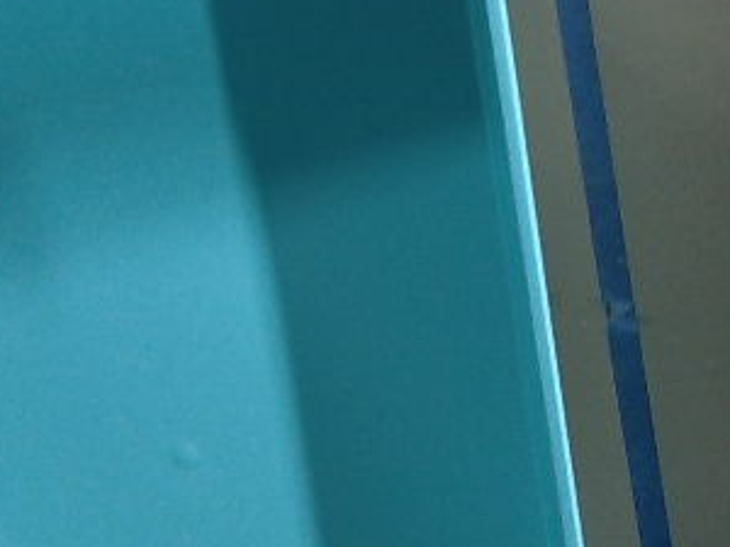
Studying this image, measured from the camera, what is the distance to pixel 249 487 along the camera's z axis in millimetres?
371

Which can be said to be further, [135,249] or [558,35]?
[135,249]

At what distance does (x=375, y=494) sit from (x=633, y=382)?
0.09 m

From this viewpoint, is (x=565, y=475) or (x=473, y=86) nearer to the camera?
(x=565, y=475)

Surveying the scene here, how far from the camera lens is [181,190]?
1.190ft

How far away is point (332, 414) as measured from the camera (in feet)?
1.20

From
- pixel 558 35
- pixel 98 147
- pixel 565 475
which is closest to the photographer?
pixel 565 475

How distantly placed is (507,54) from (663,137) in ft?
0.38

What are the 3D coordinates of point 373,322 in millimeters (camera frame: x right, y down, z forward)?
(3, 15, 359)

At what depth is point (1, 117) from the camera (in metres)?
0.37

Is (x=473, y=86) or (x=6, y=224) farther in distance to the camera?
(x=6, y=224)

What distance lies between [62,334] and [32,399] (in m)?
0.02

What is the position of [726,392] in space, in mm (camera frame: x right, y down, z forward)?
(113, 38, 347)

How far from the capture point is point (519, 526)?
0.36 meters

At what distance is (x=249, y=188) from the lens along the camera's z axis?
360 millimetres

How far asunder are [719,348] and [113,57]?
20.9 centimetres

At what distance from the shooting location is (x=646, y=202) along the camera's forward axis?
0.34m

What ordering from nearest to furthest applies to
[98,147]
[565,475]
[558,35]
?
[565,475], [558,35], [98,147]

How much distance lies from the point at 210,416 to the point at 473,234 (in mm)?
102

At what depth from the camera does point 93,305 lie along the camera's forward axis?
0.37m

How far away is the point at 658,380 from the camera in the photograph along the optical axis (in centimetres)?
35.0

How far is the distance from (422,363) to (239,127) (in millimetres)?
93

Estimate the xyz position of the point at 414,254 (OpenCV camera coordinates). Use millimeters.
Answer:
(16, -6, 355)
